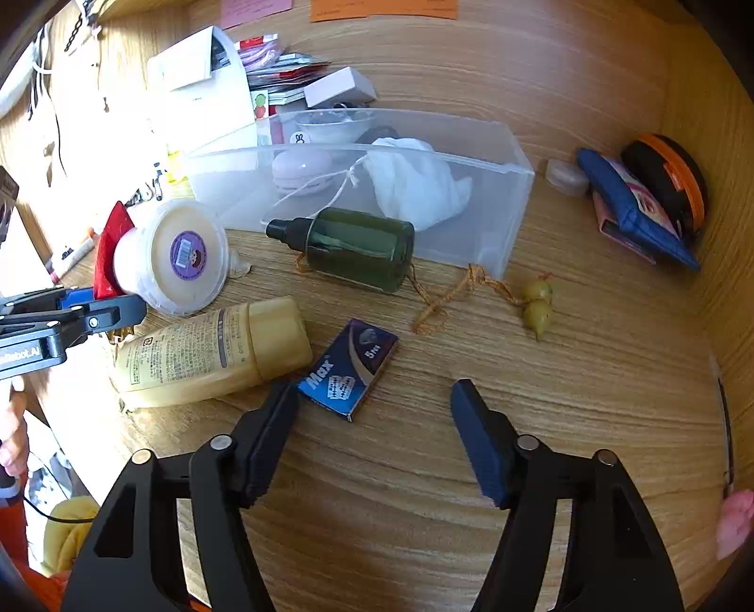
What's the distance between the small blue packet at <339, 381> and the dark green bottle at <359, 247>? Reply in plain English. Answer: approx 2.7in
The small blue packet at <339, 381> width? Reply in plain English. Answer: roughly 1.0in
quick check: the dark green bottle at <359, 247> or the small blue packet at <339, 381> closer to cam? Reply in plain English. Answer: That would be the small blue packet.
